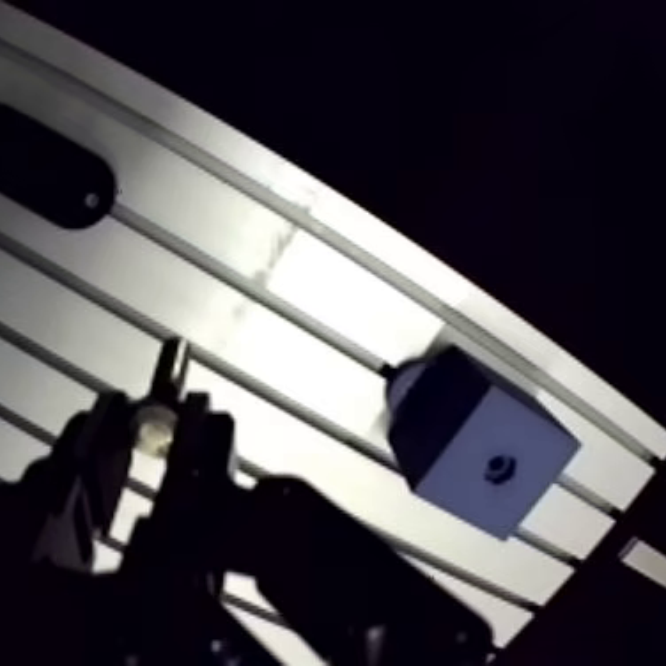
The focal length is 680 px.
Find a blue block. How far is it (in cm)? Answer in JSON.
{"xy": [480, 443], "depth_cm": 35.5}
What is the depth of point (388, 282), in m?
0.398
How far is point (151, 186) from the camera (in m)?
0.369
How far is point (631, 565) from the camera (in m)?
1.676
